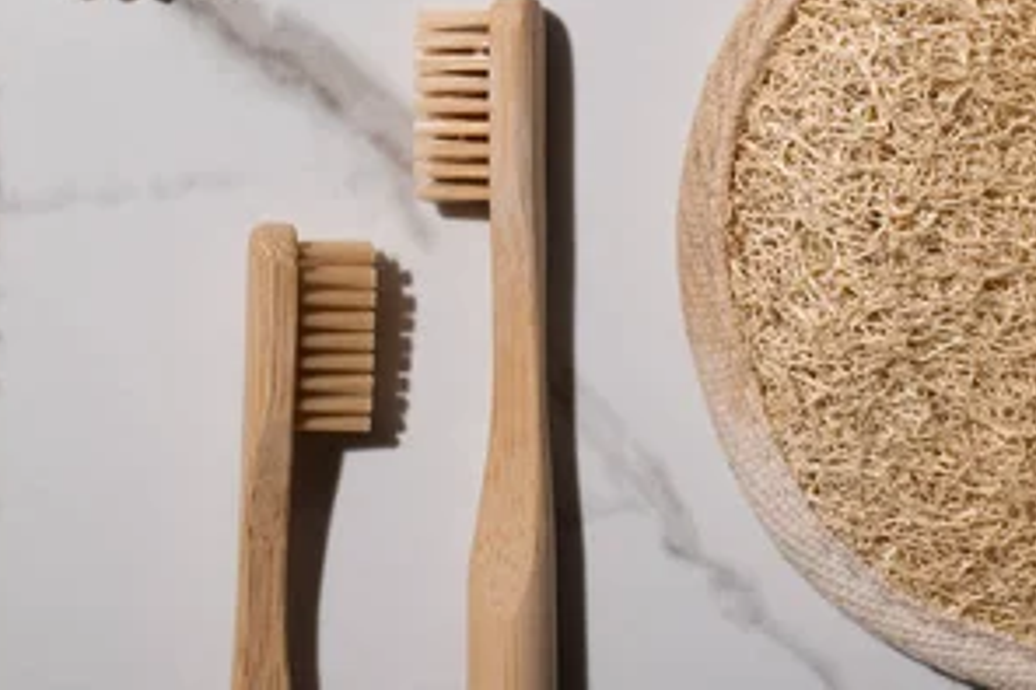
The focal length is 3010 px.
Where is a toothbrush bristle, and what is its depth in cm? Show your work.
Pixel: (453, 106)
Endpoints: (453, 15), (453, 201)
Size in the image = 201 - 15 = 186 px
True size ≈ 2.4 cm
Distance = focal length · true size / size in the image = 3010 · 2.4 / 186 = 38.8 cm
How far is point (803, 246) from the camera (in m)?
0.392
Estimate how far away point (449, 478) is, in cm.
40.0
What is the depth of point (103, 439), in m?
0.399
